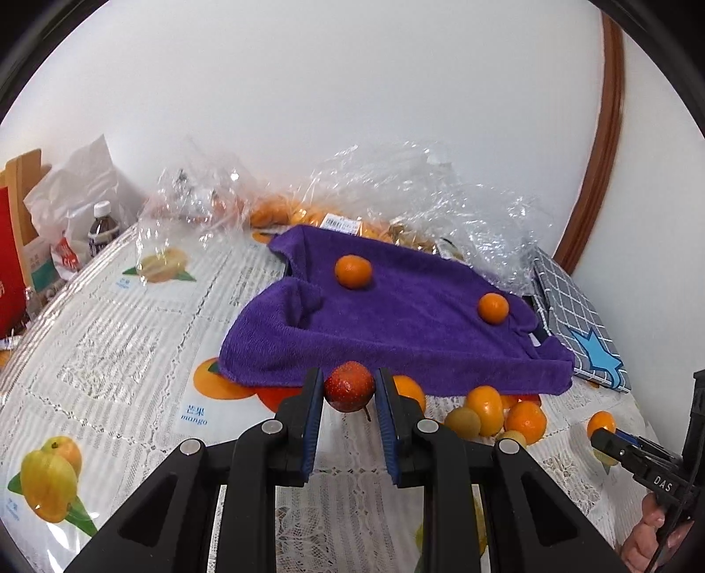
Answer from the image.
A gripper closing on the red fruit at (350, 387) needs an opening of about 2.1 cm.
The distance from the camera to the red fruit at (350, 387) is 10.8 cm.
